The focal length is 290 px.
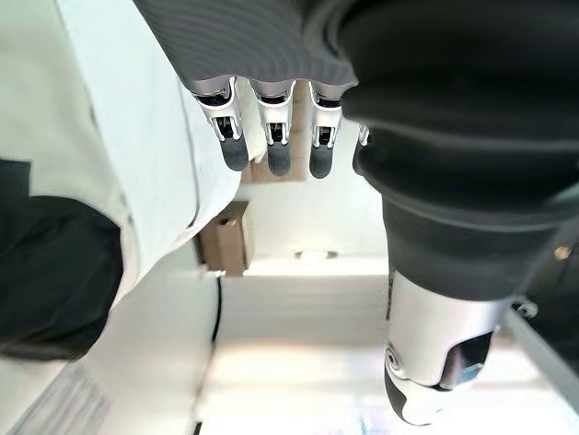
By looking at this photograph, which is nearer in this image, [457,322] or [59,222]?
[457,322]

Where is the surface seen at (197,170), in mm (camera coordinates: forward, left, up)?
(938, 292, 147)

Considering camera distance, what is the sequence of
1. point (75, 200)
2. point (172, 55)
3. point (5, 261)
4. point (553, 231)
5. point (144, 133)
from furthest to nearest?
point (144, 133)
point (75, 200)
point (5, 261)
point (172, 55)
point (553, 231)

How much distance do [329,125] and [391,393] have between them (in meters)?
0.118

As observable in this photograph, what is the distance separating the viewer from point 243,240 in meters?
2.082

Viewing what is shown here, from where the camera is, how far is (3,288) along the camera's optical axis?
302 mm

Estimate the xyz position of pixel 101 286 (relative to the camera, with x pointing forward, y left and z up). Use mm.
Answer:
(423, 274, -101)

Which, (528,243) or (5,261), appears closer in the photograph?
(528,243)

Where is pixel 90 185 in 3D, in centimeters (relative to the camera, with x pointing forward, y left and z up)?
(48.4, 32.5, 5.1)

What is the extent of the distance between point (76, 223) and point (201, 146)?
60.5 cm

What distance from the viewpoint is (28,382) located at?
377 millimetres

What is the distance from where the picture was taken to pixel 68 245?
0.368m

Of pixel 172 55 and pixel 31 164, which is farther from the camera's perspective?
pixel 31 164

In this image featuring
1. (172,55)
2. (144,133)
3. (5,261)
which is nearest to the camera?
(172,55)

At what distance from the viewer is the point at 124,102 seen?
57.7 centimetres

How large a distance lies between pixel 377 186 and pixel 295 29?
0.038m

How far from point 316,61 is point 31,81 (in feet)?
1.586

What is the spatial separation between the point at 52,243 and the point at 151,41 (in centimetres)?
52.9

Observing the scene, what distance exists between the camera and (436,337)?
0.200 ft

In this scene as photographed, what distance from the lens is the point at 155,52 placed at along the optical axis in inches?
27.01

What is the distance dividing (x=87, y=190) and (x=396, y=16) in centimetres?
55.0

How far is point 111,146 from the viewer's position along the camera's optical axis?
537 millimetres

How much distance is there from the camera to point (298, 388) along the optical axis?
209.0 centimetres
